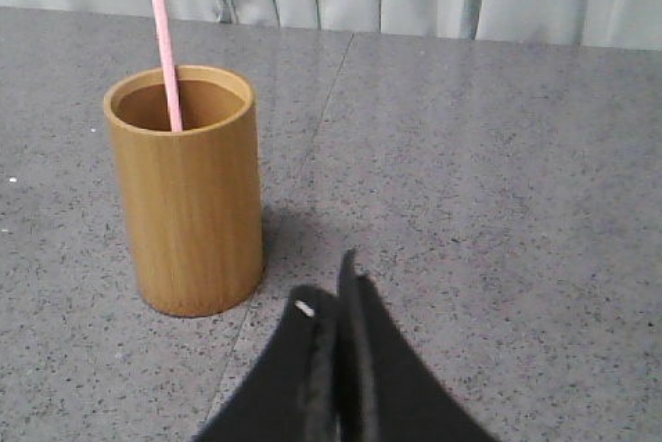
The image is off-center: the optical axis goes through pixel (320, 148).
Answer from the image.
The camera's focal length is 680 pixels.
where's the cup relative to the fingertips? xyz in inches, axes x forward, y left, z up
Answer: (9.4, 2.8, 0.6)
